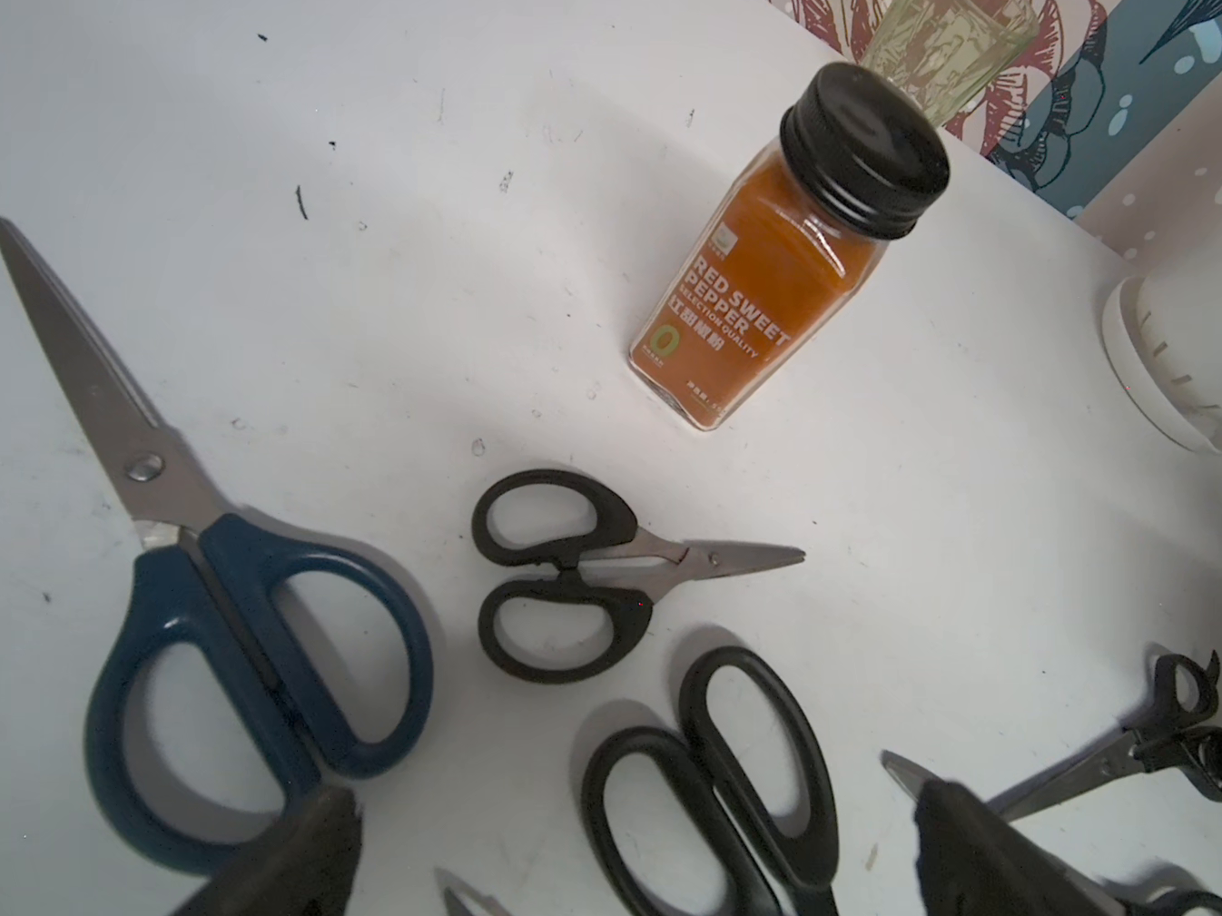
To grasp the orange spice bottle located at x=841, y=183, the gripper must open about 4.2 cm.
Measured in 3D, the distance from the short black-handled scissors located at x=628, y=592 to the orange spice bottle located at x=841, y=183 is 11.9 cm.
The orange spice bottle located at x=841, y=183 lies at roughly 14.8 cm from the camera.
